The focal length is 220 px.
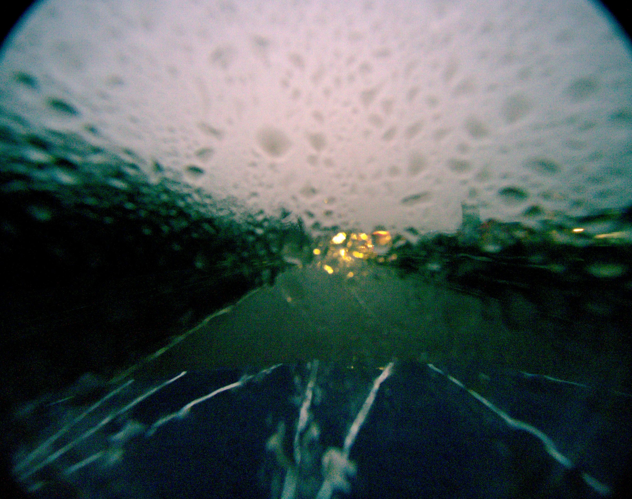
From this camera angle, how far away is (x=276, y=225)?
79.9 metres

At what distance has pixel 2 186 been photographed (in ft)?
65.4

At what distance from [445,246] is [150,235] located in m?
50.7

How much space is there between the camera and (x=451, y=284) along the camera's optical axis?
942cm

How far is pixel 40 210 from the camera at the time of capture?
65.8 feet

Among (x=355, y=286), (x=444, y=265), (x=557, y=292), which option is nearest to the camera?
(x=557, y=292)

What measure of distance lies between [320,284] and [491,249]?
106ft

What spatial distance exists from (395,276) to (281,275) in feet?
24.0

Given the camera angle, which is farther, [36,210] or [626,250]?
[36,210]

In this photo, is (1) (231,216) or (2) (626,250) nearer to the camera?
(2) (626,250)

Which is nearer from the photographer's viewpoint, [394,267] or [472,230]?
[394,267]

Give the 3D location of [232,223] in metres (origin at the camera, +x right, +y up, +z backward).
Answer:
(-24.19, 8.19, -63.74)

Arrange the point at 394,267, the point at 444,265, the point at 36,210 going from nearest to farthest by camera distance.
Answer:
the point at 444,265 → the point at 394,267 → the point at 36,210

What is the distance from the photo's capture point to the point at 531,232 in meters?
58.4

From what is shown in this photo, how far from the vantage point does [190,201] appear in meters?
48.3

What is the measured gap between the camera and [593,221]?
439 inches

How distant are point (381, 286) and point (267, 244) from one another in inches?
2203

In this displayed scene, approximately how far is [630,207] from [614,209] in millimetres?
3664

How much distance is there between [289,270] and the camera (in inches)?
751

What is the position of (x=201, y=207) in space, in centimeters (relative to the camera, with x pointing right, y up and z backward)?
(-2980, 1128, -5685)

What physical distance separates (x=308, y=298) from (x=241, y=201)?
207 ft

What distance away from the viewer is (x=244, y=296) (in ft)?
27.6

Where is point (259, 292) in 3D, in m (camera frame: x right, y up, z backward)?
(-2.41, -1.68, -9.25)
